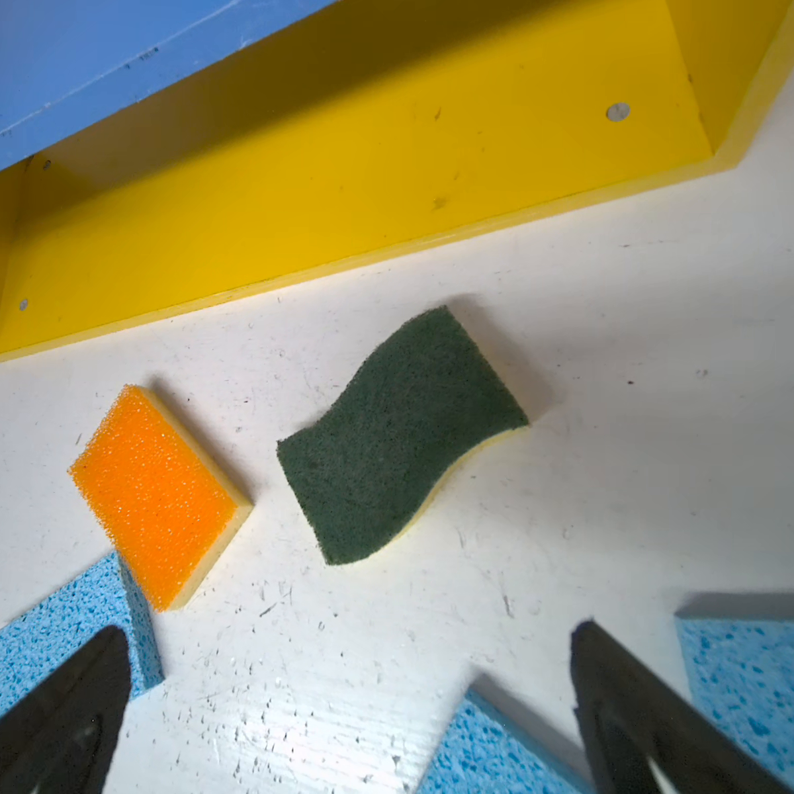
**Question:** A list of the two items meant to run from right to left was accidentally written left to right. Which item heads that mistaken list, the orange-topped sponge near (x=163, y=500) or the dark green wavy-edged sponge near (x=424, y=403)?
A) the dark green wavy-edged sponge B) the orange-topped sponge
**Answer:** B

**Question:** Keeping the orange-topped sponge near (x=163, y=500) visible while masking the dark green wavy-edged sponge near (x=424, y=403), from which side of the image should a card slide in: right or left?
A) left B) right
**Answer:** B

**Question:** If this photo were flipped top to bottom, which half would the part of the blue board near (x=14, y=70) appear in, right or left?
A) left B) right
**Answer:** A

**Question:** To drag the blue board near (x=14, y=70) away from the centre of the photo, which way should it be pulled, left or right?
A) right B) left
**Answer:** B

